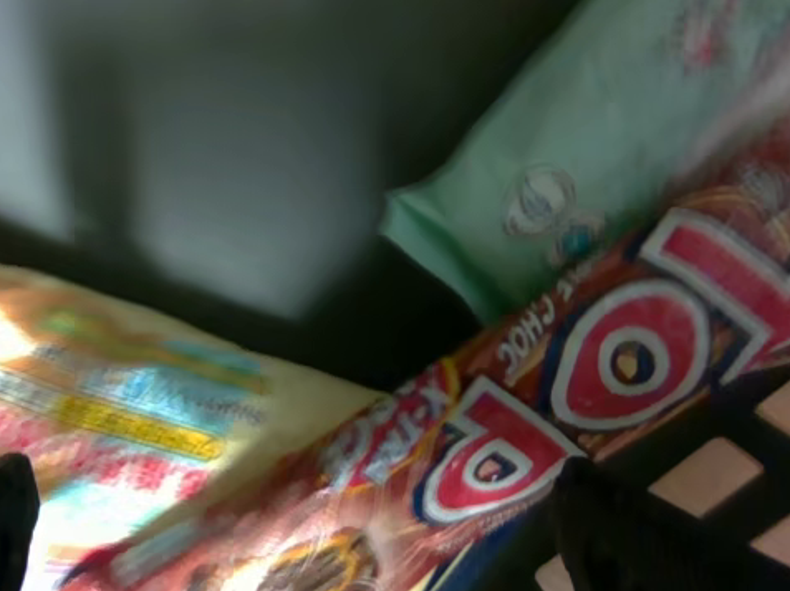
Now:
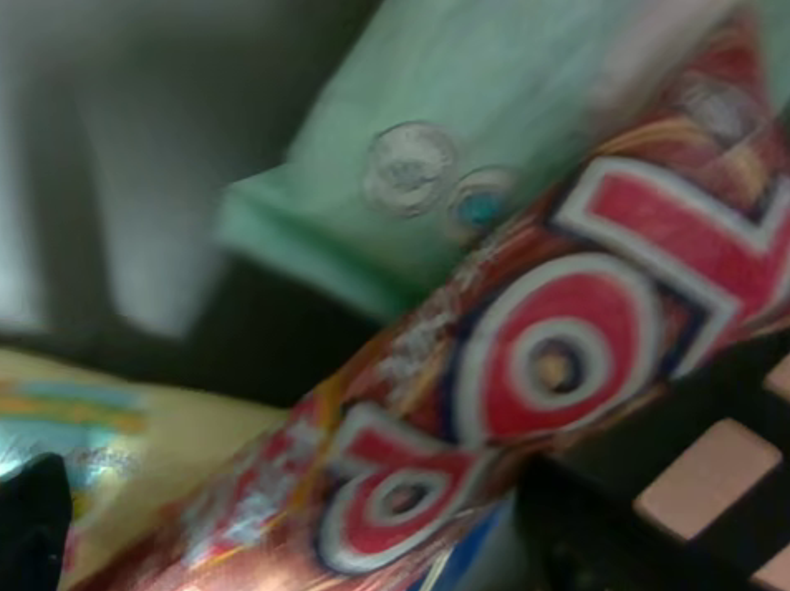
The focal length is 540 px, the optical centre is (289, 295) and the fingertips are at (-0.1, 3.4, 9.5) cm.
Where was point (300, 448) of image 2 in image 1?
[435, 405]
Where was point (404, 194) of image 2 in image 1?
[533, 222]
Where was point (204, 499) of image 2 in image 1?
[347, 440]
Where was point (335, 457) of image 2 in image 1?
[455, 419]
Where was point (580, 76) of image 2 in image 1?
[672, 151]
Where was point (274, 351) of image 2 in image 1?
[370, 337]
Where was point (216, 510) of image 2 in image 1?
[359, 449]
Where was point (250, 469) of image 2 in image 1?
[392, 419]
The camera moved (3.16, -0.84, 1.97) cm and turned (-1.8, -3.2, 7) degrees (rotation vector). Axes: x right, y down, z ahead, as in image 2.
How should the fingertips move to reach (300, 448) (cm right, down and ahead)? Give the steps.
Match in image 1: (435, 405)
Lens distortion: small
Without the rotation = (435, 405) rotated by (1.8, 3.2, -7) degrees = (478, 369)
Parallax in x = 478 - 300 = 178 px
Pixels from centre = 478 - 289 = 189 px
Depth = (focal length * move right - pixels from centre * move ahead) / parallax = (540 * 3.16 - 189 * 1.97) / 178 = (1706.4 - 372.33) / 178 = 1334.07 / 178 = 7.5 cm
Right of the camera = (x - centre x) * depth / focal length = (300 - 289) * 7.5 / 540 = 0.2 cm
Down from the camera = (y - centre y) * depth / focal length = (448 - 295) * 7.5 / 540 = 2.1 cm
Offset = (right, down, depth) - fingertips = (0.2, 2.1, 7.5) - (-0.1, 3.4, 9.5) = (0.3, -1.3, -2.0) cm
Between the fingers? no
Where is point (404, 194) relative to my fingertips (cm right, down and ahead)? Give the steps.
Match in image 1: (533, 222)
Lens distortion: small
Without the rotation = (533, 222) rotated by (1.8, 3.2, -7) degrees = (559, 170)
Parallax in x = 559 - 404 = 155 px
Pixels from centre = 559 - 289 = 270 px
Depth = (focal length * move right - pixels from centre * move ahead) / parallax = (540 * 3.16 - 270 * 1.97) / 155 = (1706.4 - 531.9) / 155 = 1174.5 / 155 = 7.6 cm
Right of the camera = (x - centre x) * depth / focal length = (404 - 289) * 7.6 / 540 = 1.6 cm
Down from the camera = (y - centre y) * depth / focal length = (194 - 295) * 7.6 / 540 = -1.4 cm
Offset = (right, down, depth) - fingertips = (1.6, -1.4, 7.6) - (-0.1, 3.4, 9.5) = (1.7, -4.8, -1.9) cm
Between the fingers? no
